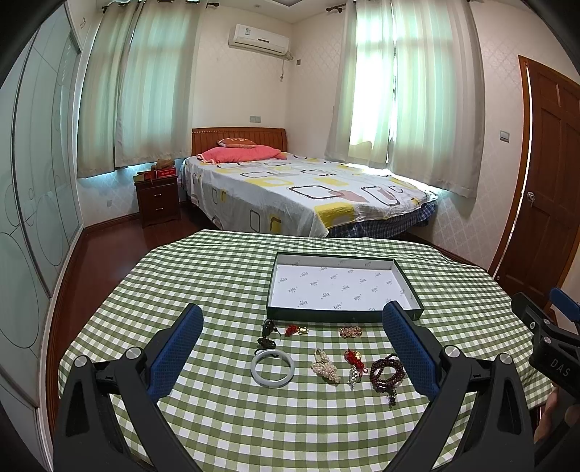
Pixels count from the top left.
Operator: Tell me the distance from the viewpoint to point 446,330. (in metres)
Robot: 0.377 m.
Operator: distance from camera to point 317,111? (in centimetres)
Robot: 241.1 cm.
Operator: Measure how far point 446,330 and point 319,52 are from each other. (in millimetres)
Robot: 3128 mm.
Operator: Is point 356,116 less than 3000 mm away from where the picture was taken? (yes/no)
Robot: Yes.
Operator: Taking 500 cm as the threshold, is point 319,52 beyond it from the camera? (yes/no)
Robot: No.
